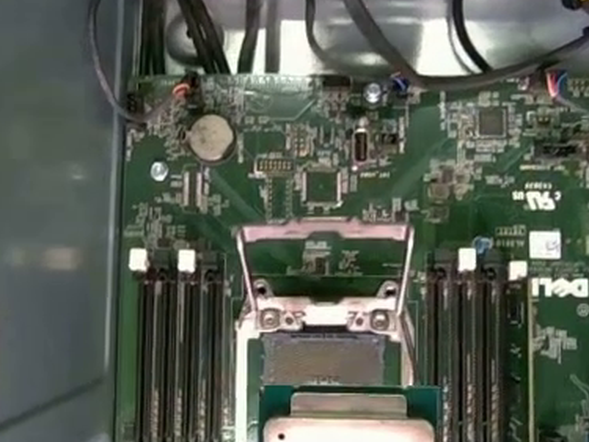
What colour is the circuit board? The circuit board is green.
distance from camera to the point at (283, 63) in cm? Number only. 30
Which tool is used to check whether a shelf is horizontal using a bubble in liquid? A spirit level
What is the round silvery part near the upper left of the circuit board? A coin cell battery
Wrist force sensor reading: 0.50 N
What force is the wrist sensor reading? The wrist sensor reads 0.50 N.
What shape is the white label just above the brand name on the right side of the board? The label is roughly square.
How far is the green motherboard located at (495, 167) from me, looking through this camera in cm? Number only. 27
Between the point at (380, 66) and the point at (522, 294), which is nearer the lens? point at (522, 294)
